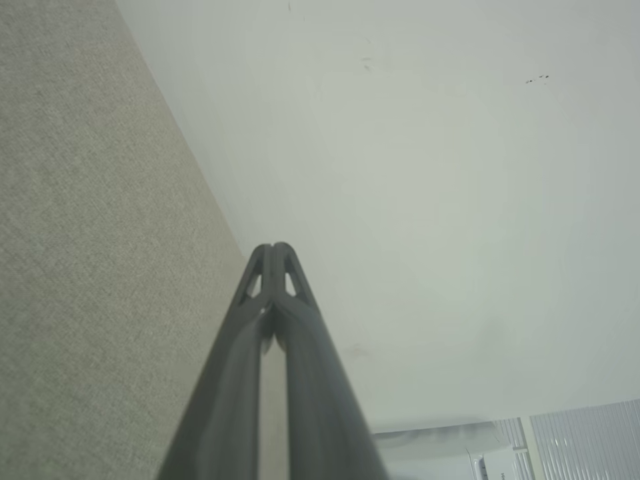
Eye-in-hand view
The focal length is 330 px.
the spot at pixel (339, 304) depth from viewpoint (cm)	82
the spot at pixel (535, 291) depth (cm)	81
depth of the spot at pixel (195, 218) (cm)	32
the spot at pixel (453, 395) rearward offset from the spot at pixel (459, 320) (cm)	21
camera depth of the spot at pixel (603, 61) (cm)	52
